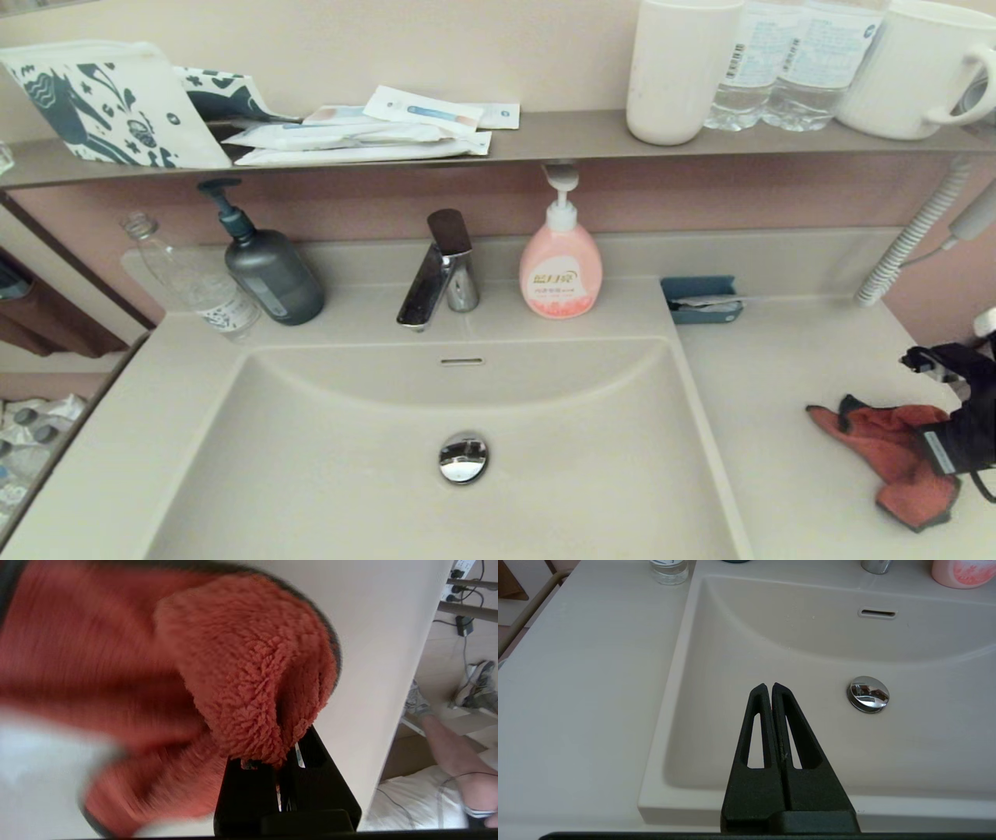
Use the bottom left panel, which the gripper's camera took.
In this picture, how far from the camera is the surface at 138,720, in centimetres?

Depth: 12.8 cm.

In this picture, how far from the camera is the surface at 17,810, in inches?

About 6.0 in from the camera.

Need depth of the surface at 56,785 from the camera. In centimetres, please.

The depth is 14.9 cm.

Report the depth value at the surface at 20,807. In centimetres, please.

Estimated at 15.2 cm.

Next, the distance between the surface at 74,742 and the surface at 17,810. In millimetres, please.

I get 64 mm.

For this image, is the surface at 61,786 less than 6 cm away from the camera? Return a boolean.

False

